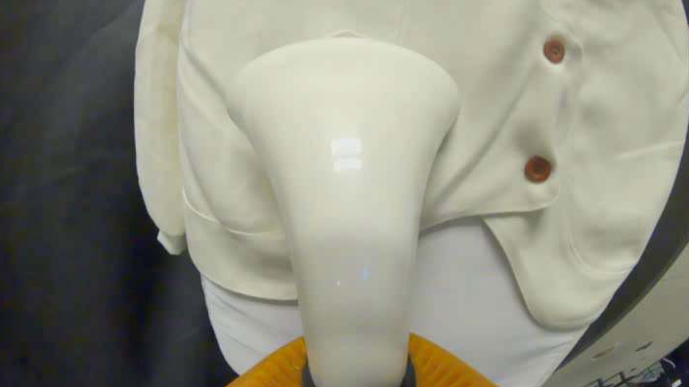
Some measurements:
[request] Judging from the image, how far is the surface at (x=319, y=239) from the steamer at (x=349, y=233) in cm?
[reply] 1.1
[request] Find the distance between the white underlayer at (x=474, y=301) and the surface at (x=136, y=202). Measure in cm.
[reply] 37.1
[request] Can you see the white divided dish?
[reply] No.
